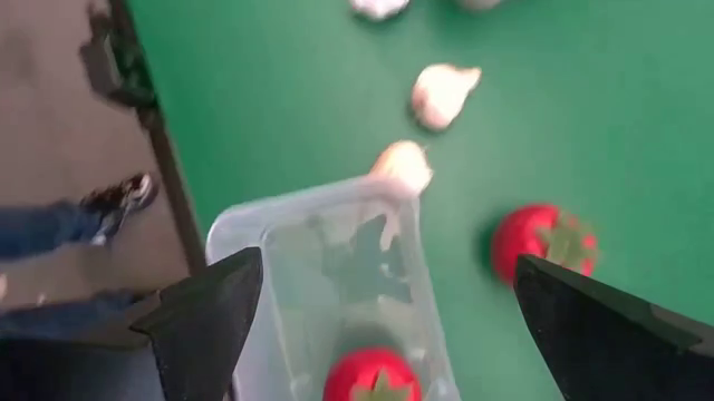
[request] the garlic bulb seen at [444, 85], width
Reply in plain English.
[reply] The garlic bulb seen at [444, 85] is approximately 4.1 cm in width.
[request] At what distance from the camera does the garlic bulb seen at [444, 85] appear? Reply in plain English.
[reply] The distance from the camera to the garlic bulb seen at [444, 85] is 28.1 cm.
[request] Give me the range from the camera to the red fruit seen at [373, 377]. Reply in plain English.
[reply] The estimated depth of the red fruit seen at [373, 377] from the camera is 24.4 cm.
